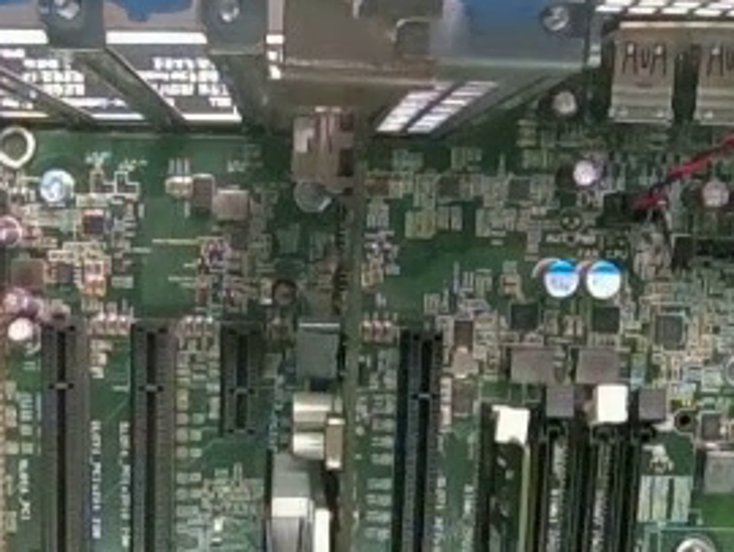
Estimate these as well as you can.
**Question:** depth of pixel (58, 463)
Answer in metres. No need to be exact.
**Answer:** 0.24 metres.

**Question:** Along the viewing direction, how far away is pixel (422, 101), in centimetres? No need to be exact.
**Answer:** 18 centimetres.

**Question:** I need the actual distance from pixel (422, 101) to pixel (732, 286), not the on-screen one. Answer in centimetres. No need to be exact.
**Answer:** 11 centimetres.

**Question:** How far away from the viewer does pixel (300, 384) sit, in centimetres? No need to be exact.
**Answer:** 19 centimetres.

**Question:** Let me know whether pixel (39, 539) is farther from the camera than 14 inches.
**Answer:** No.

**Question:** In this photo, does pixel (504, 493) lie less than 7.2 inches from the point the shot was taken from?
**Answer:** No.

